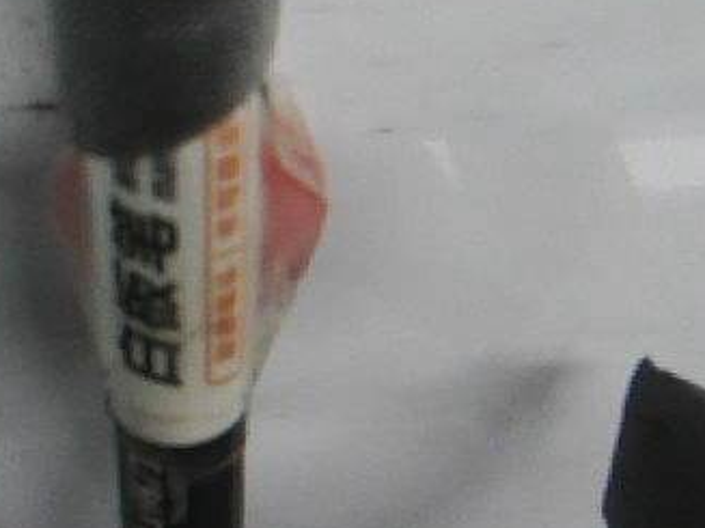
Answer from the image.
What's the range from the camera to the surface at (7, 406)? about 14.6 cm
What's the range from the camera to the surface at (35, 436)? about 15.1 cm
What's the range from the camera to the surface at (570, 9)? about 11.3 cm
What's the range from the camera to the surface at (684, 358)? about 15.0 cm
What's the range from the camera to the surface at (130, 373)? about 10.2 cm
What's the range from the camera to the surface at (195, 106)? about 8.5 cm
